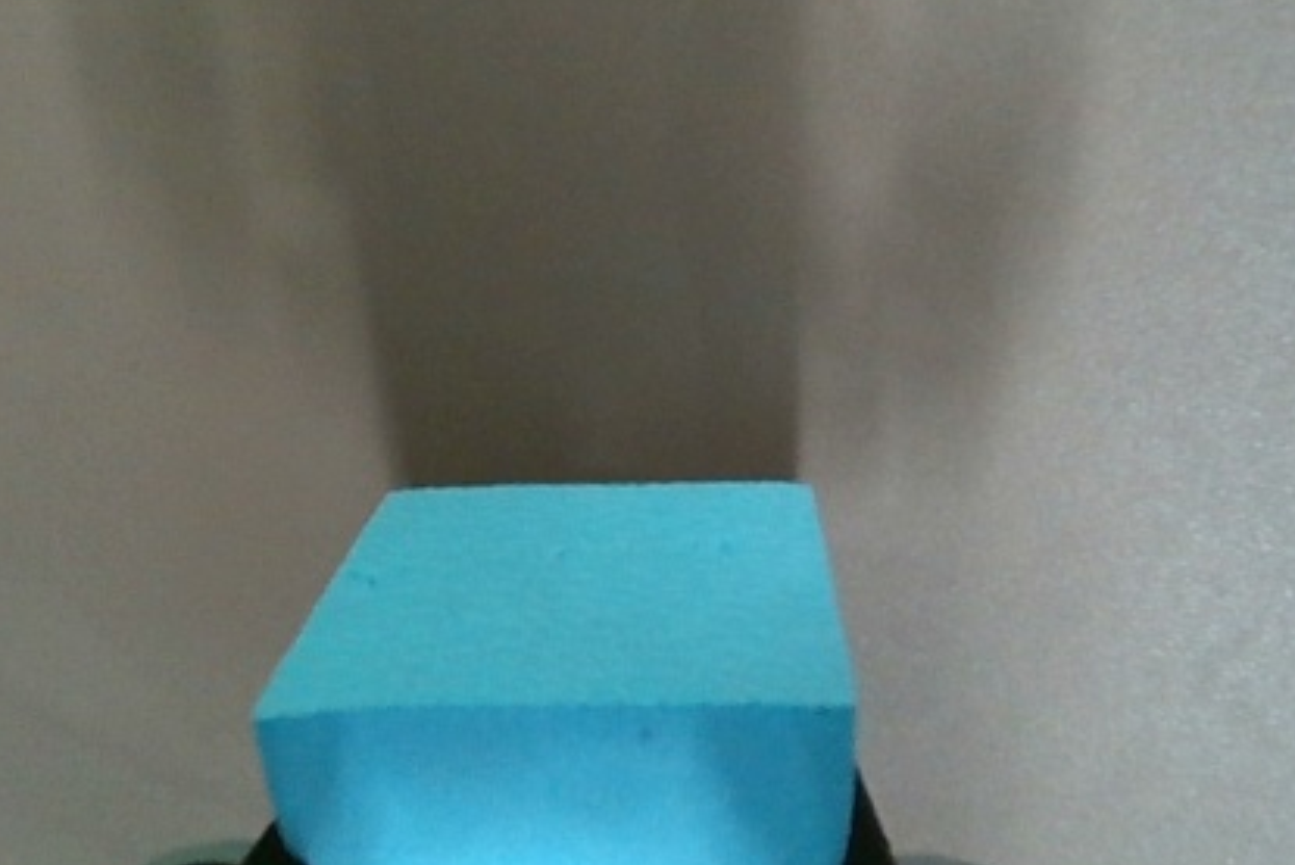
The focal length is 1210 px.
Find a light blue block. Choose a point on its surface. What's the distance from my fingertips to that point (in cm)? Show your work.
Where the fingertips would meet: pixel (595, 826), depth ≈ 16.4 cm
Light blue block: pixel (560, 707), depth ≈ 11.4 cm
Forward = object depth - fingertip depth = 11.4 - 16.4 = -5.0 cm
Right of the fingertips ≈ 0.0 cm
Down from the fingertips ≈ -3.0 cm
Total distance = √(forward² + right² + down²) = √((-5.0)² + 0.0² + (-3.0)²) = 5.8 cm
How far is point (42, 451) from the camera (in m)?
0.22
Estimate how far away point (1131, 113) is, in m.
0.15
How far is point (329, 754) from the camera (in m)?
0.12
